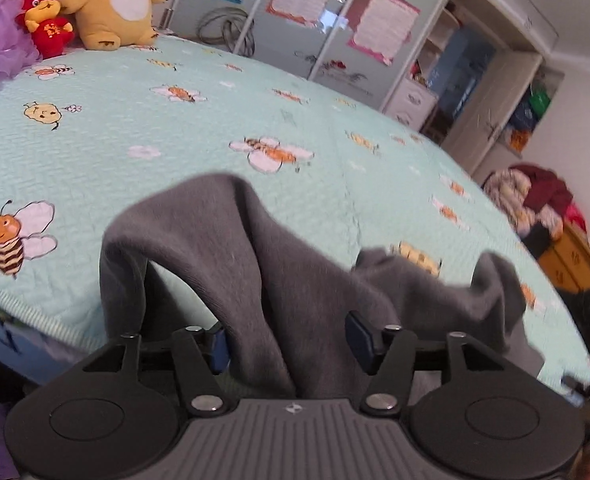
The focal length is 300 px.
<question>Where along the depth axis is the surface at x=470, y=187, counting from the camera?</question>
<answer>The surface at x=470, y=187 appears at a camera distance of 121.0 cm.</answer>
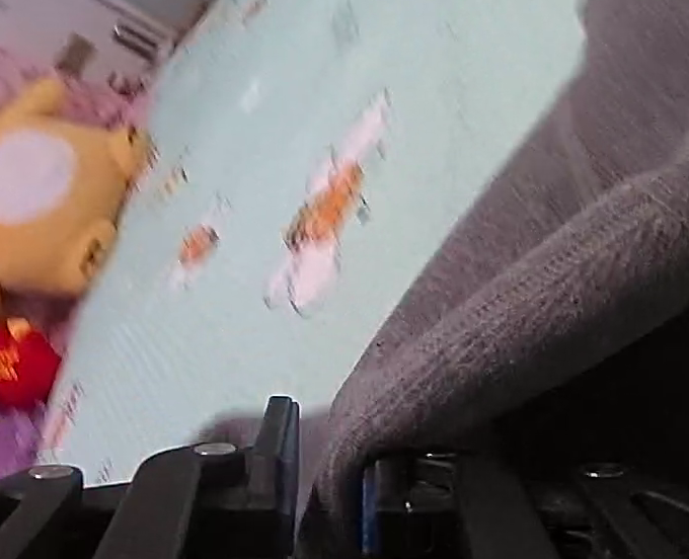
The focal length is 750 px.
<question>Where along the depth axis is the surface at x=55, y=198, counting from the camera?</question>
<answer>The surface at x=55, y=198 appears at a camera distance of 137.5 cm.</answer>
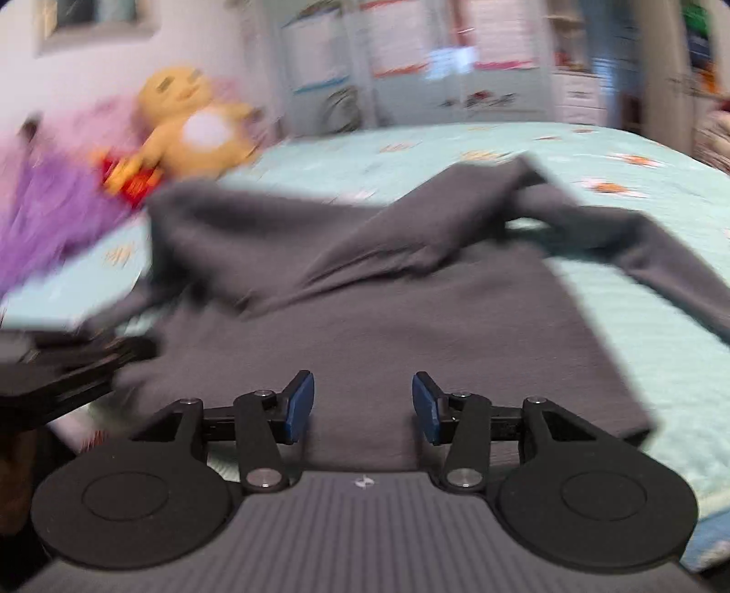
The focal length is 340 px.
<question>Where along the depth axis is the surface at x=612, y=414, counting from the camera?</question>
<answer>The surface at x=612, y=414 appears at a camera distance of 13.0 cm.</answer>
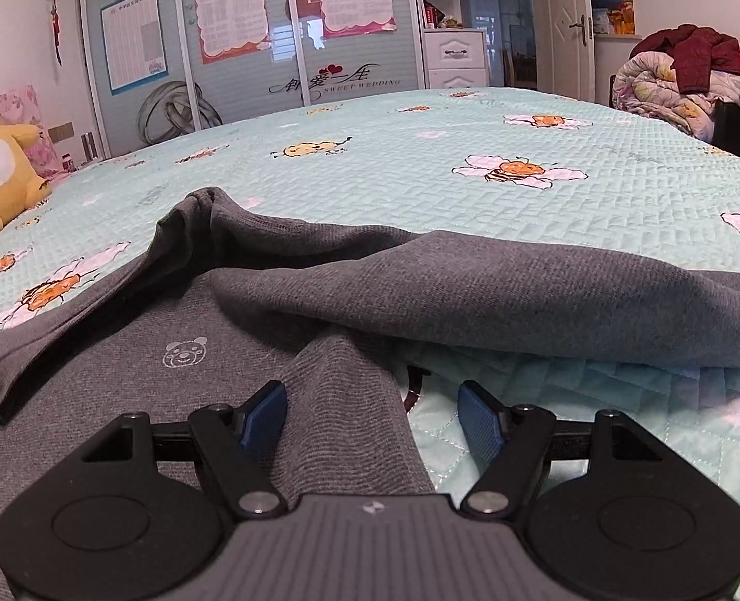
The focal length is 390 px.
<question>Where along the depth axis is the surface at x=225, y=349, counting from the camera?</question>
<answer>The surface at x=225, y=349 appears at a camera distance of 16.6 cm.</answer>
